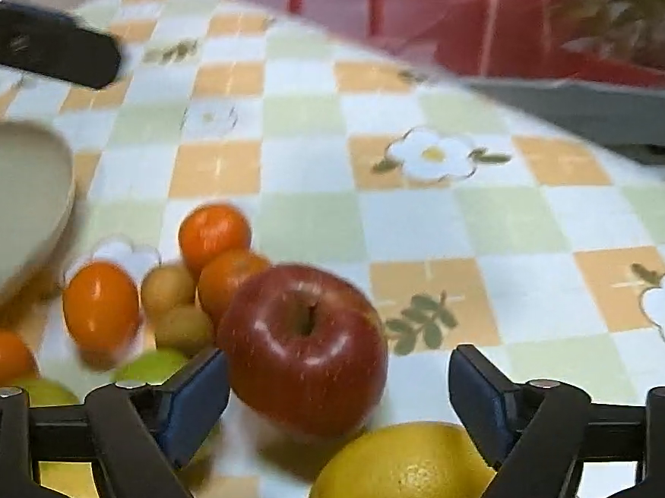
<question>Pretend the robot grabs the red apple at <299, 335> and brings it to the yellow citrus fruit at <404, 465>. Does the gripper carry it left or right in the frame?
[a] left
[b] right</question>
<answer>[b]</answer>
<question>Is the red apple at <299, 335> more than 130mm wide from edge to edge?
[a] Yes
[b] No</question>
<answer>[b]</answer>
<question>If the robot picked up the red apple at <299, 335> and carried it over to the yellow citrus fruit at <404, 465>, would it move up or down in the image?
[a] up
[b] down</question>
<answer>[b]</answer>
